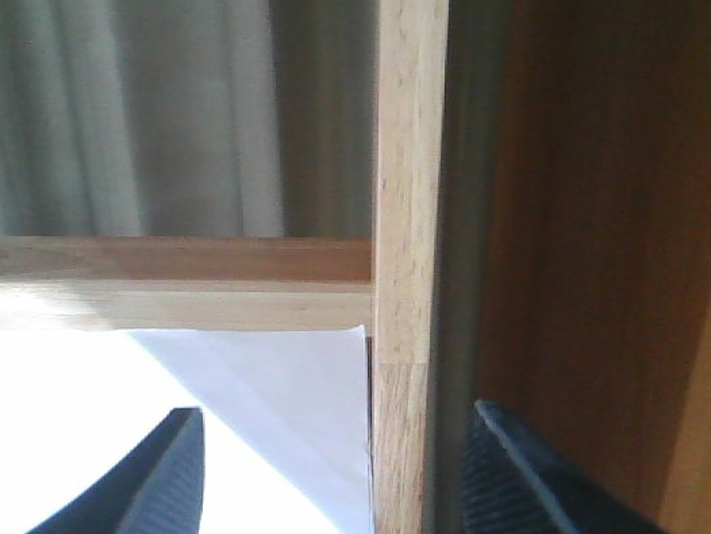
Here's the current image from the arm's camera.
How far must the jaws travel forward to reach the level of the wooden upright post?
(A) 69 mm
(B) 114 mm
A
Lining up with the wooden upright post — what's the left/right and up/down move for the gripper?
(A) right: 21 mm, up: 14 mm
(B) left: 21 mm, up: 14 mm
A
